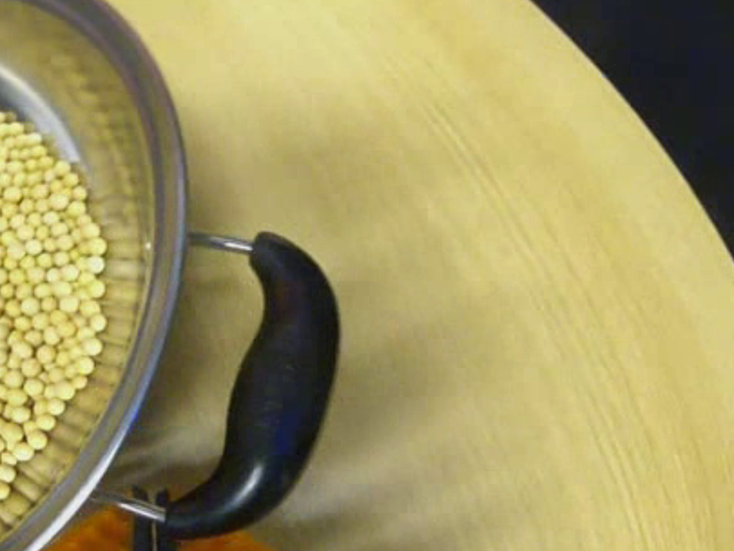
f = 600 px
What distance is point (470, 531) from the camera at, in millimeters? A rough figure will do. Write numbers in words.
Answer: one hundred eighty-six millimetres
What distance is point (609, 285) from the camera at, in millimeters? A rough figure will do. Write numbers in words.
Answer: two hundred thirty-five millimetres
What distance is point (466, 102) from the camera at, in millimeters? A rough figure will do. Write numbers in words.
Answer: two hundred fifty-eight millimetres
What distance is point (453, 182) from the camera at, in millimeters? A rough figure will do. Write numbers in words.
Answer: two hundred thirty-eight millimetres
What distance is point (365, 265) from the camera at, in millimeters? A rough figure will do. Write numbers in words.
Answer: two hundred sixteen millimetres
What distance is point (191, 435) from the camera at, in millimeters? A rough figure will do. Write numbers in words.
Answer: one hundred seventy-six millimetres
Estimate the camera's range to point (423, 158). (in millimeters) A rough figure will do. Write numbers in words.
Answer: two hundred forty millimetres
